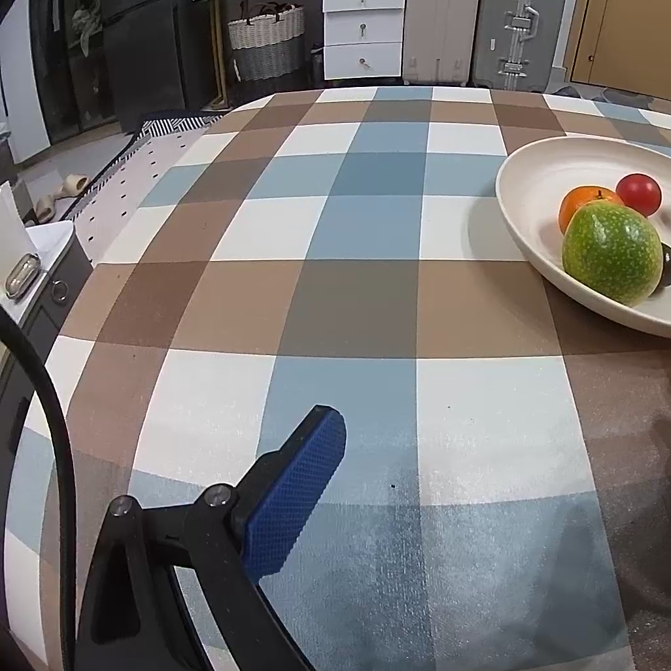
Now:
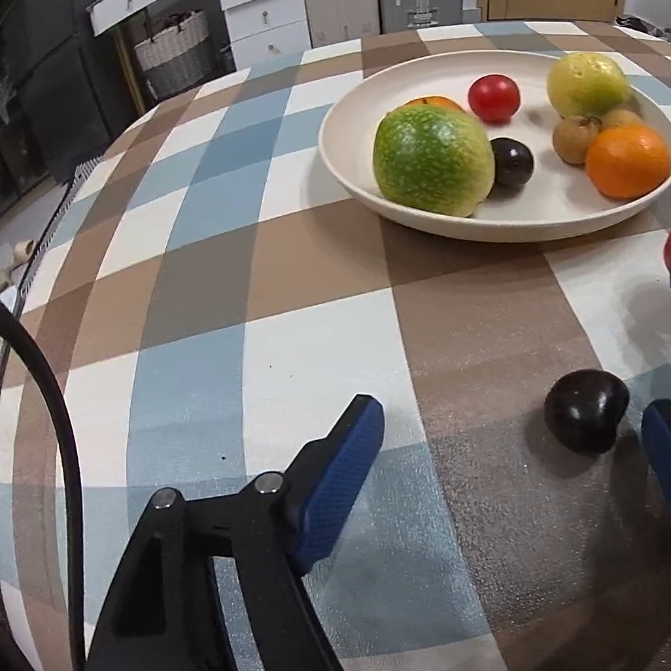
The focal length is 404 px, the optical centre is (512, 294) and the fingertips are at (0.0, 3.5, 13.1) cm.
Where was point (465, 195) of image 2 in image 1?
[642, 293]
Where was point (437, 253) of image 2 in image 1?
[598, 331]
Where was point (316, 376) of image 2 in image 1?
[495, 426]
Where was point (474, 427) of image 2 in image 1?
[632, 486]
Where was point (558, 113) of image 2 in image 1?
out of view
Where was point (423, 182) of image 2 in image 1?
[617, 276]
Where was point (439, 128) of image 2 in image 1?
[634, 232]
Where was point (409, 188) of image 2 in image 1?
[604, 278]
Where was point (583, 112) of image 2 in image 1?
out of view
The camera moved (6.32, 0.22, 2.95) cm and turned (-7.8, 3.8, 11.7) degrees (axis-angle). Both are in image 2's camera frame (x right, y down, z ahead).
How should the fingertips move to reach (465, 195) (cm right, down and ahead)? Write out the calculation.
Same point in image 1: (642, 293)
Lens distortion: small
Corrected for the turn = (642, 293) rotated by (7.8, -3.8, -11.7) degrees = (606, 215)
Shift in x = 606 - 465 = 141 px
Pixels from centre = 606 - 512 = 94 px
Depth = (focal length * move right - pixels from centre * move ahead) / shift = (404 * 6.32 - 94 * 2.95) / 141 = (2553.28 - 277.3) / 141 = 2275.98 / 141 = 16.1 cm
Right of the camera ≈ -1.9 cm
Down from the camera ≈ -4.1 cm
Offset = (right, down, depth) - fingertips = (-1.9, -4.1, 16.1) - (0.0, 3.5, 13.1) = (-1.9, -7.6, 3.0) cm
Would the fingertips close on that exact spot? no
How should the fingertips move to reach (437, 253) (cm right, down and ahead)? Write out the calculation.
Same point in image 1: (598, 331)
Lens distortion: small
Corrected for the turn = (598, 331) rotated by (7.8, -3.8, -11.7) degrees = (571, 261)
Shift in x = 571 - 437 = 134 px
Pixels from centre = 571 - 512 = 59 px
Depth = (focal length * move right - pixels from centre * move ahead) / shift = (404 * 6.32 - 59 * 2.95) / 134 = (2553.28 - 174.05) / 134 = 2379.23 / 134 = 17.8 cm
Right of the camera = (x - centre x) * depth / focal length = (437 - 512) * 17.8 / 404 = -3.3 cm
Down from the camera = (y - centre y) * depth / focal length = (253 - 294) * 17.8 / 404 = -1.8 cm
Offset = (right, down, depth) - fingertips = (-3.3, -1.8, 17.8) - (0.0, 3.5, 13.1) = (-3.3, -5.3, 4.7) cm
Would the fingertips close on that exact spot? no
